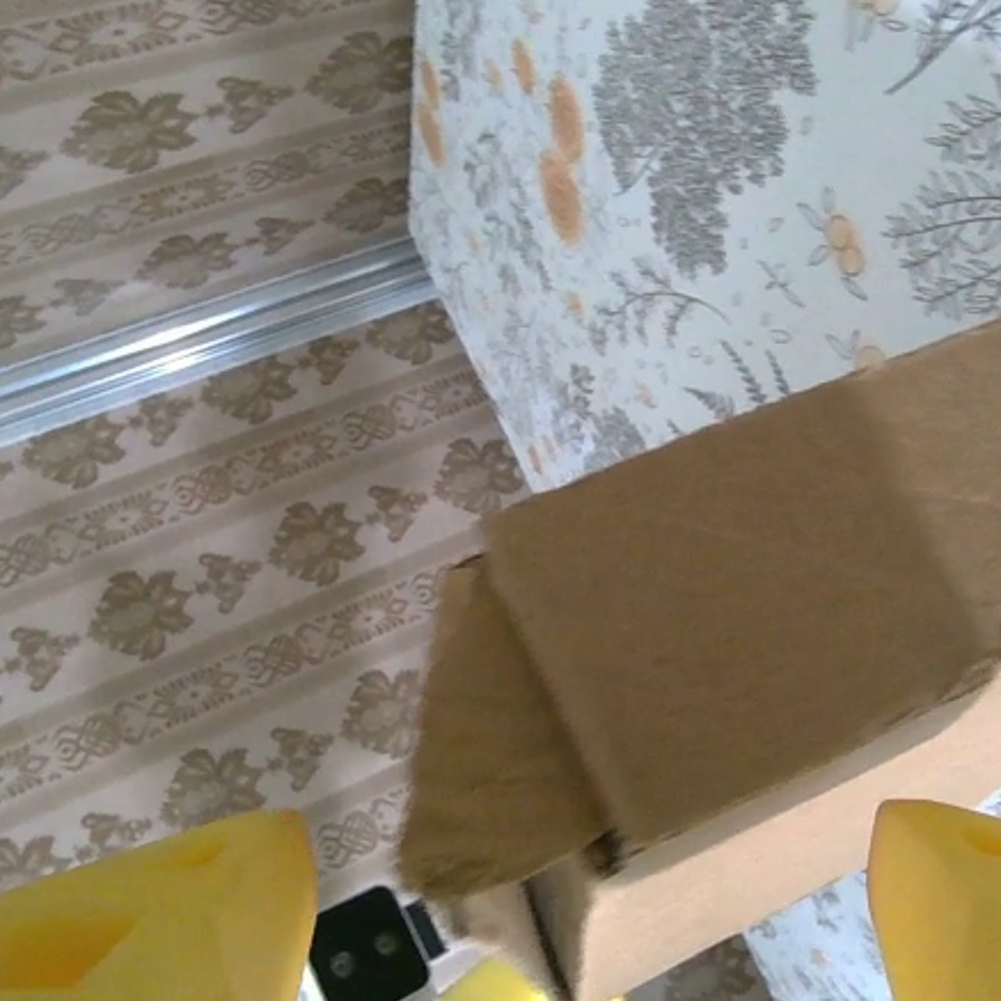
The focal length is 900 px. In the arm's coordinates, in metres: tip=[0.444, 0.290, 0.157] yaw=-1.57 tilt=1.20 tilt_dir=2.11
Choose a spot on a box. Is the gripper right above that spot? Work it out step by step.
Box: at (871, 534)
Spot straight below the gripper: (593, 848)
Gap right in the picture: about -0.014 m (measured in the arm's xy plane; from this camera angle, the point appears right of the landing spot)
Gap up in the picture: about 0.015 m
Picture right, in the arm's axes = (cos(yaw), sin(yaw)) = (cos(-1.57), sin(-1.57)) = (0.001, -1.000)
Picture up, in the arm's axes = (-sin(yaw), cos(yaw)) = (1.000, 0.001)
Move = gap right * picture right + gap up * picture up = -0.014 * (0.001, -1.000) + 0.015 * (1.000, 0.001) = (0.015, 0.014) m
Target = tip + move = (0.444, 0.290) + (0.015, 0.014) = (0.459, 0.304) m
Length of the move = sqrt(0.015^2 + 0.014^2) = 0.021 m
Lined up (within 0.02 m)? 0.021 >= 0.02, so no
